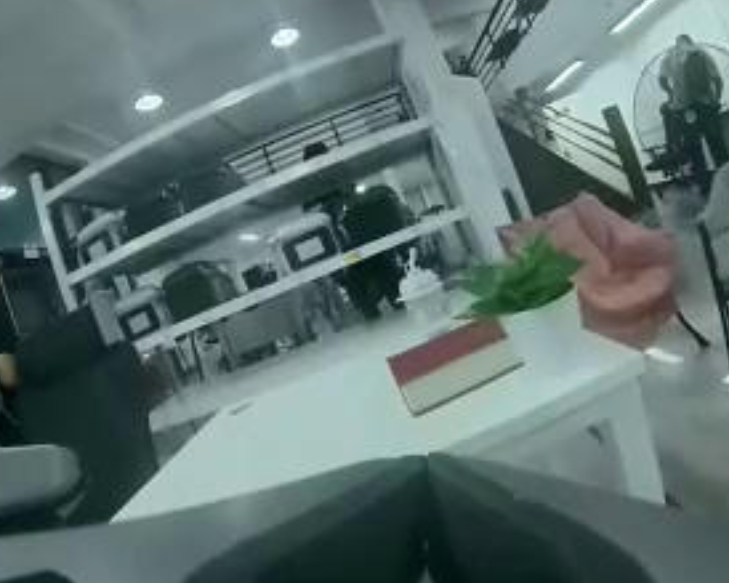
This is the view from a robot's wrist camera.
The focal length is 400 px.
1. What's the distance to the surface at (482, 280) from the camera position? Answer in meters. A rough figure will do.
0.44 meters, roughly.
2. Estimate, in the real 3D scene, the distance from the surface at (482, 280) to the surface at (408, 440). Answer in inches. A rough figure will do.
8 inches or so.
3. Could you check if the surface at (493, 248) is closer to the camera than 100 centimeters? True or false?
False
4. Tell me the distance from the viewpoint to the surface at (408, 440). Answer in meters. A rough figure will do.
The camera is 0.47 meters from the surface at (408, 440).
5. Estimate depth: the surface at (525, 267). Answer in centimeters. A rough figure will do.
I'd say 42 centimeters.
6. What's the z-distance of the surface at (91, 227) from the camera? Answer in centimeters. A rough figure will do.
Around 187 centimeters.
